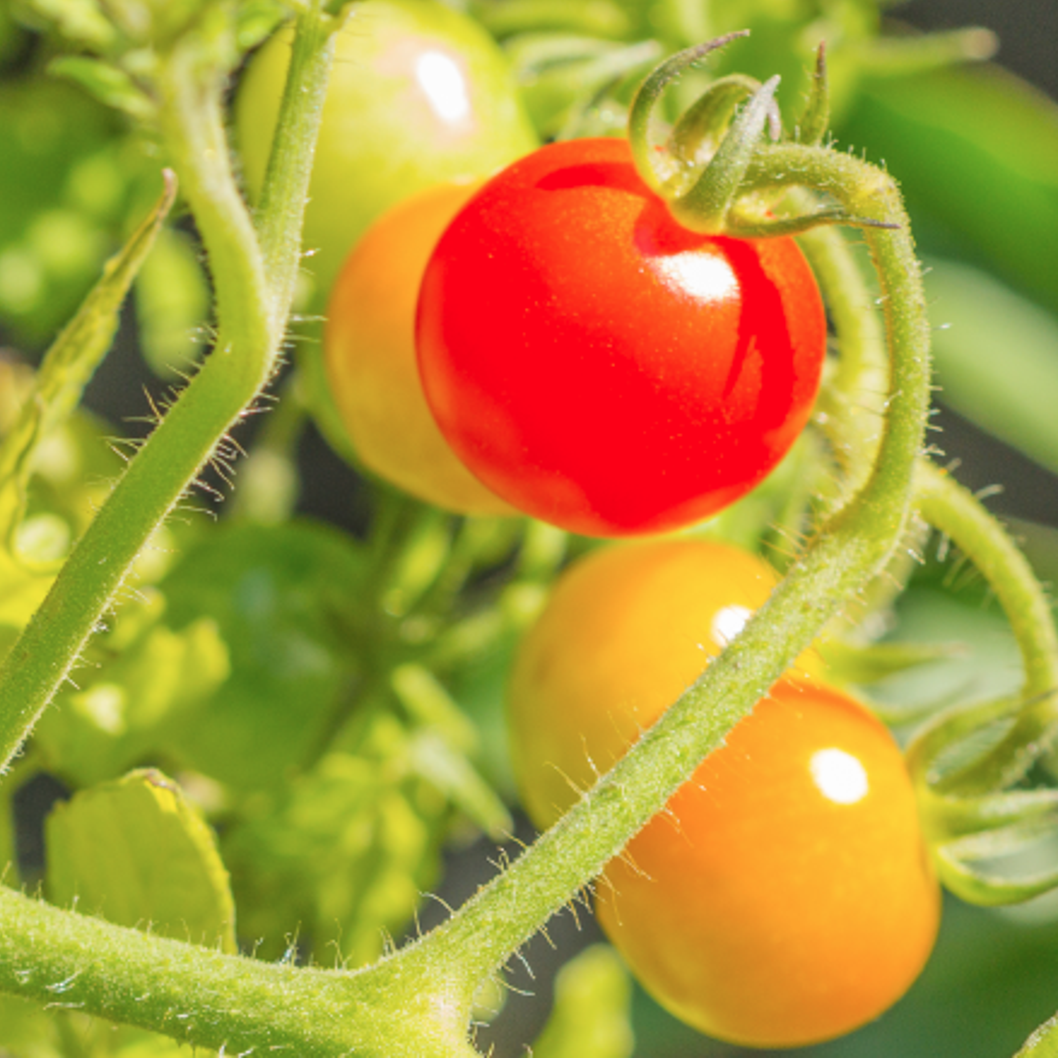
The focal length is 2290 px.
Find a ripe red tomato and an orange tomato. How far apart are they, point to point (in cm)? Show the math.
Ripe red tomato: pixel (610, 348), depth ≈ 13.1 cm
Orange tomato: pixel (394, 357), depth ≈ 15.0 cm
Offset in the image plane ≈ 1.3 cm
Depth offset = 15.0 − 13.1 = 1.9 cm
Straight-line distance = √(offset in the image plane² + depth offset²) = √(1.3² + 1.9²) = 2.3 cm
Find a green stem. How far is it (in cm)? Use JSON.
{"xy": [757, 639], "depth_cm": 12.8}
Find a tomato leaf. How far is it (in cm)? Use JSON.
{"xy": [18, 449], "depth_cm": 14.4}
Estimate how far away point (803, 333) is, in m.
0.133
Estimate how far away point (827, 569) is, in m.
0.131
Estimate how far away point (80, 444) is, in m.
0.192
